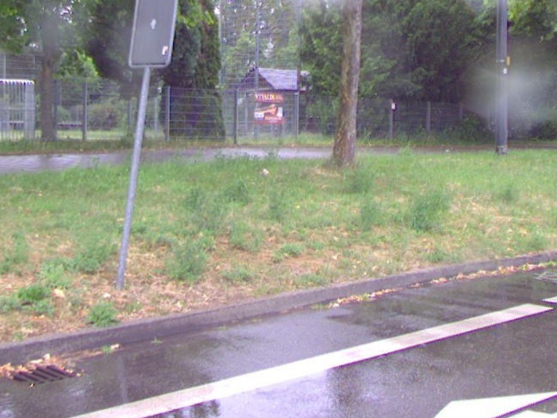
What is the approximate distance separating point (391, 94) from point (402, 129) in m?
1.25

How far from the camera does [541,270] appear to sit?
9.97 m

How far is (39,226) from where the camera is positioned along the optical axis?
8.49 metres

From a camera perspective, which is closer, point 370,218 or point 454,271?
point 454,271

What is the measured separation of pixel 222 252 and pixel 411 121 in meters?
22.7

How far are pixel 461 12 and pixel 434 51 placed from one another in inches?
84.8

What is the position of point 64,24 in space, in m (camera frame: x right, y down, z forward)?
(-5.52, -4.56, 21.47)

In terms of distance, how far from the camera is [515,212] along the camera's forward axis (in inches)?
492

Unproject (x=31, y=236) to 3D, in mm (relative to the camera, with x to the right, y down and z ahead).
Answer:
(-2384, 254, 8146)

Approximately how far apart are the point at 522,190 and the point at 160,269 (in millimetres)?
7800

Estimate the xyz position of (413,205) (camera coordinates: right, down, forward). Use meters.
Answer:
(1.70, -0.05, 10.98)

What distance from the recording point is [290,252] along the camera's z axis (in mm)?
8796

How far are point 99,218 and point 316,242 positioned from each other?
7.64 feet

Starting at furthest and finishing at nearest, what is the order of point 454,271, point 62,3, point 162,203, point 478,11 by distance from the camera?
1. point 478,11
2. point 62,3
3. point 162,203
4. point 454,271

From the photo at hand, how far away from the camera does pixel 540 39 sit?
34.1m

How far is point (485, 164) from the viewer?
17.7 meters

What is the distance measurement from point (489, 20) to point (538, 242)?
78.3ft

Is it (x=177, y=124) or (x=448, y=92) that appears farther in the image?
(x=448, y=92)

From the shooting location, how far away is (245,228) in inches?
368

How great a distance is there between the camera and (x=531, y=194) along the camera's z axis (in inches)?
562

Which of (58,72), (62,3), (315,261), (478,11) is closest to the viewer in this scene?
(315,261)

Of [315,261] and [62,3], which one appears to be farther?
[62,3]

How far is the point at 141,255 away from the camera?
7905 millimetres
